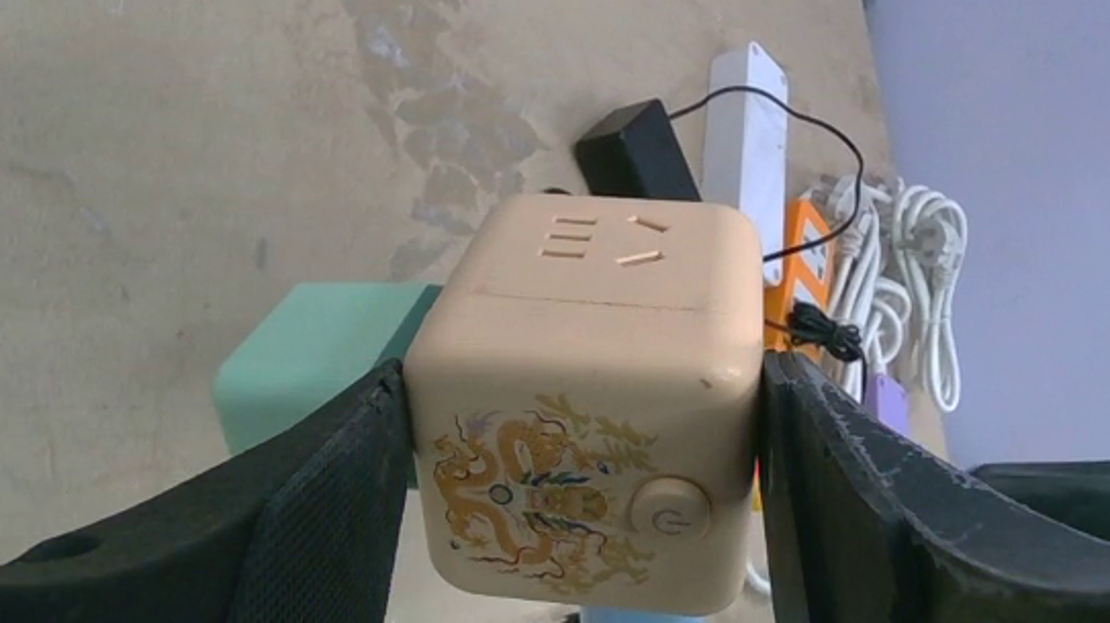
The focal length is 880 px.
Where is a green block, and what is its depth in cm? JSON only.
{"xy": [342, 325], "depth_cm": 15.6}
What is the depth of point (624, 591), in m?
0.149
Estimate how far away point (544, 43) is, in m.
0.446
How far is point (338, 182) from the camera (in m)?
0.329
